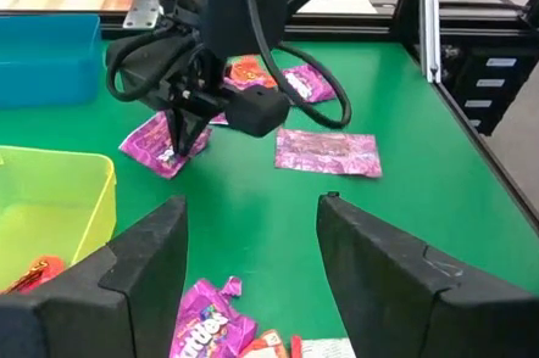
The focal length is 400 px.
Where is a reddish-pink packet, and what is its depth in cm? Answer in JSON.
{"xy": [329, 152], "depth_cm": 43.4}
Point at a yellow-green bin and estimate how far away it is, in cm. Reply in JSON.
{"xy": [23, 206], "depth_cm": 37.1}
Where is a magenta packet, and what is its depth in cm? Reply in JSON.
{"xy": [216, 331], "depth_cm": 28.1}
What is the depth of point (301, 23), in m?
0.649
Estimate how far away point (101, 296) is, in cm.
5.6
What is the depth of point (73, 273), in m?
0.064
